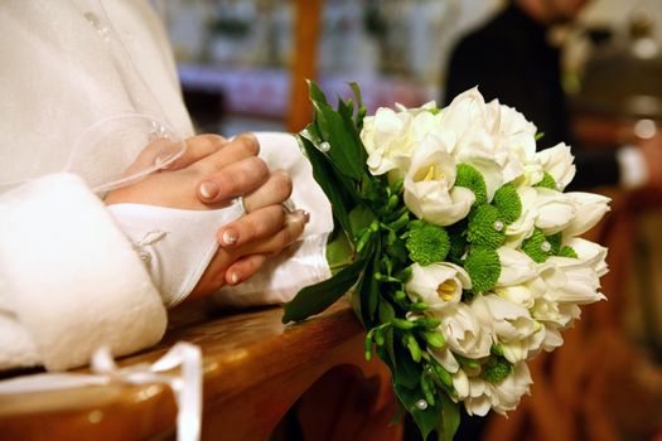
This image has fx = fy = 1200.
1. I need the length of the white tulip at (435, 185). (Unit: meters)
0.051 meters.
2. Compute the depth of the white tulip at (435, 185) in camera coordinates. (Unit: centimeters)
69.8 centimeters.
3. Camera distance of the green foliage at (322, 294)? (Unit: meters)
0.712 meters.
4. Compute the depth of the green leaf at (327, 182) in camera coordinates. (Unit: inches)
28.9 inches.
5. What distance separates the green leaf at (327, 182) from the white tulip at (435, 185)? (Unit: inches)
2.8 inches.
